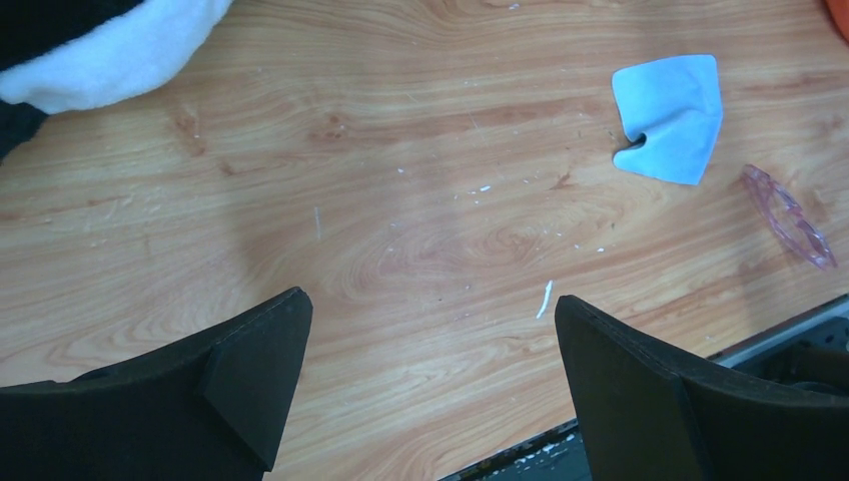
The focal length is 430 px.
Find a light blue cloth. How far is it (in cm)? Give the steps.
Position in the image: (667, 97)
Endpoints: (666, 58), (669, 180)
Apparent size = √((669 - 666)² + (180 - 58)²) = 122 px
True size ≈ 11.7 cm
Distance = focal length · true size / apparent size = 430 · 11.7 / 122 = 41.2 cm
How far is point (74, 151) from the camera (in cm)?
24.8
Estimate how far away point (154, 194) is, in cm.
26.3
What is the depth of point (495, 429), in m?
0.349
